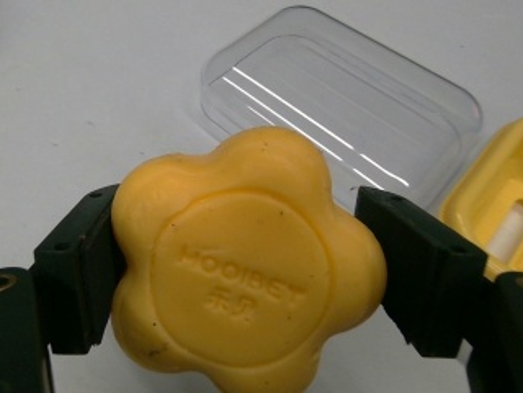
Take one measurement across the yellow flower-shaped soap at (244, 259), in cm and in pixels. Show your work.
Real size ≈ 5.5 cm
Edge pixels: (127, 258), (384, 261)
Size in the image = sqrt((384 - 127)^2 + (261 - 258)^2) = 257 px
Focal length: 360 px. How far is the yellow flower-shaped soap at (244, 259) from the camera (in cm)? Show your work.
Distance from the camera = focal length * real size / size in the image = 360 * 5.5 / 257 = 7.7 cm
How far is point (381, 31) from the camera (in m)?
0.235
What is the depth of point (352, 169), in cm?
18.2
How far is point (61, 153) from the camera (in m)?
0.186
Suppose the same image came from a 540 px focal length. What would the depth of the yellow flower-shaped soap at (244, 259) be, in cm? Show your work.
Distance from the camera = focal length * real size / size in the image = 540 * 5.5 / 257 = 11.6 cm
